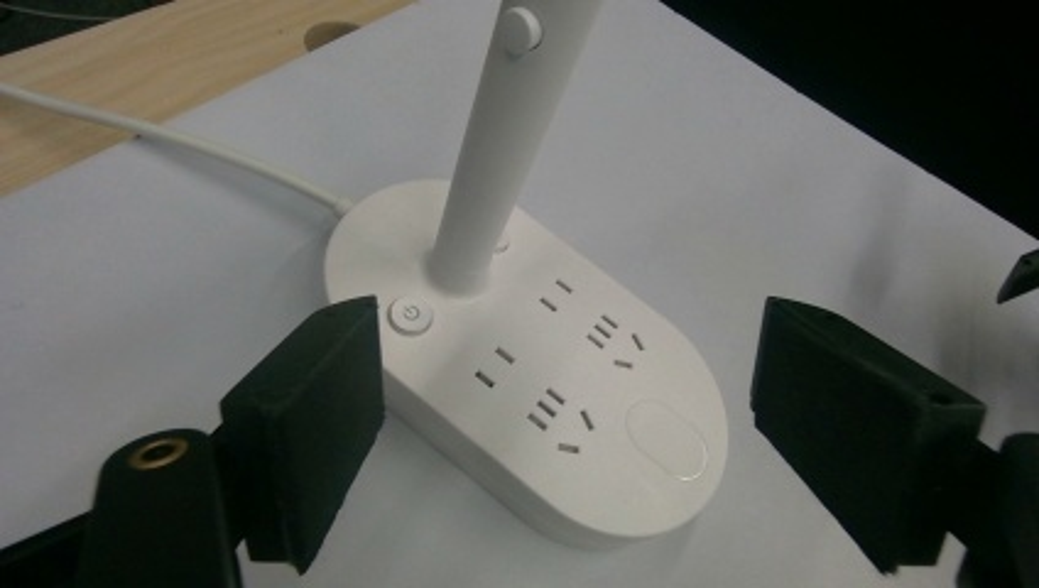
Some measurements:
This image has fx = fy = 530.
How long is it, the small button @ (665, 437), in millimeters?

35 mm

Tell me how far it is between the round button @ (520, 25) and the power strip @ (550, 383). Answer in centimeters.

12.5 cm

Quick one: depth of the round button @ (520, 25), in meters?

0.118 m

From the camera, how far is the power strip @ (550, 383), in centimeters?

20.0 cm

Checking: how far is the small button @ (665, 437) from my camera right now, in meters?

0.202 m

